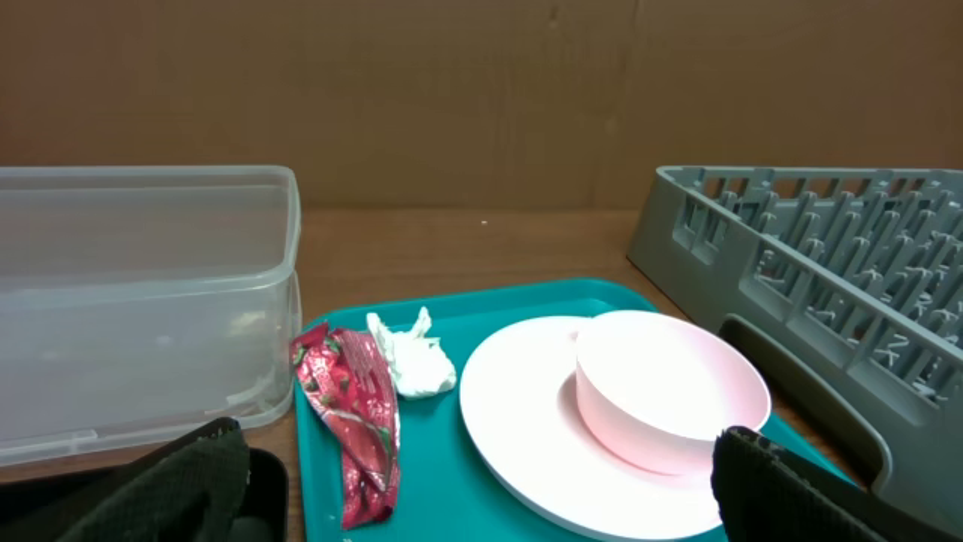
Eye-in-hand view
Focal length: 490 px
**Question:** If the gripper moves 10 cm in the direction it points, is it still short of the white tissue, or not? Answer yes or no.
**Answer:** Yes.

**Question:** If the gripper moves 40 cm in the direction it points, is it still short of the pink bowl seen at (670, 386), or not? Answer yes or no.
**Answer:** No.

**Question:** how far sideways is the white tissue from the tool tip
**Answer:** Left: 4.2 cm.

**Question:** Relative to my fingertips, how far to the side is the pink bowl?
**Answer:** Right: 13.6 cm.

